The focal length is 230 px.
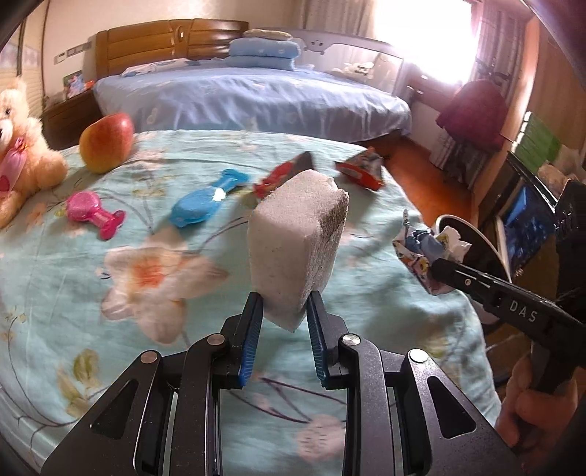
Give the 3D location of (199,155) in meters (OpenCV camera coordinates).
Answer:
(-0.114, -0.118, 0.282)

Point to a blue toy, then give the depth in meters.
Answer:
[205, 203], 0.198 meters

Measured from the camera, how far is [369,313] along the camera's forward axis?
0.158m

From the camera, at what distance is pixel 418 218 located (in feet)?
0.826

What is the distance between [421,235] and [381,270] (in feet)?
0.163

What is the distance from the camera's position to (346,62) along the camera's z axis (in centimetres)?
150.3

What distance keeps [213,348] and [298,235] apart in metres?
0.050

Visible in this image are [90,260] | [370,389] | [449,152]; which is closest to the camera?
[370,389]

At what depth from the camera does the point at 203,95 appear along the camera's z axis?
402mm

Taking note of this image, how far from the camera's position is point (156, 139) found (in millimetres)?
307

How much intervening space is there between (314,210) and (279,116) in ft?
1.774

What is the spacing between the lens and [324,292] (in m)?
0.166

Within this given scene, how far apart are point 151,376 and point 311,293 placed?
0.266ft

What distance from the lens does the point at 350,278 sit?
179mm

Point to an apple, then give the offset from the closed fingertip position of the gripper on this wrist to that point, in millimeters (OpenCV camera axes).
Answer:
(106,142), offset (-228, -163, 78)

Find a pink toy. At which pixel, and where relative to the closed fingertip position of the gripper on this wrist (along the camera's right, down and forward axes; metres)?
(93, 214), offset (-0.198, -0.062, 0.046)

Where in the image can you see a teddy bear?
(18, 147)

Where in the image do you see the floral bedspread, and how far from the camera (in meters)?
[92,293], 0.131 meters

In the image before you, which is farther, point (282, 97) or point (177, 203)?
point (282, 97)

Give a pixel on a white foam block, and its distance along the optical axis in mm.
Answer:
(297, 245), 82 mm

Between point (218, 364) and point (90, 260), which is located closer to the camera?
point (218, 364)

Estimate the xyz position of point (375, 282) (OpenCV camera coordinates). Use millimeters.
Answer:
(80, 36, 179)

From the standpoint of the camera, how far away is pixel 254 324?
9.2 centimetres
